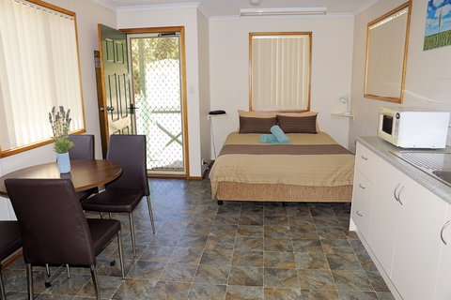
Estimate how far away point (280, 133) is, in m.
4.229
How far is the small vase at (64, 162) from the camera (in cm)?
241.1
